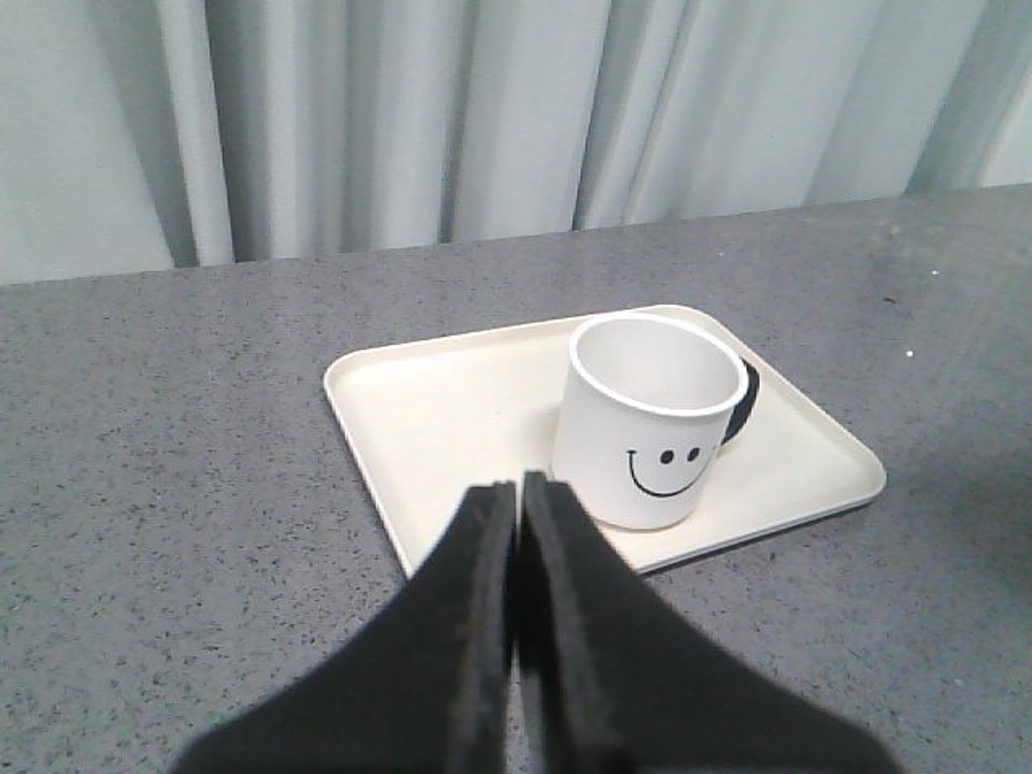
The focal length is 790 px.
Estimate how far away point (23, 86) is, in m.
0.476
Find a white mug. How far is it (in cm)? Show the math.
Location: (632, 378)
Opposite edges: (639, 528), (670, 318)
Size in pixels = √((670 − 639)² + (528 − 318)²) = 212 px
Actual size ≈ 11.6 cm
Depth = focal length × actual size ÷ size in pixels = 790 × 11.6 ÷ 212 = 43.2 cm
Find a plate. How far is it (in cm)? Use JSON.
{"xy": [449, 415], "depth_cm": 48.3}
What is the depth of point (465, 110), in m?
0.662
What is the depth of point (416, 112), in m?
0.612
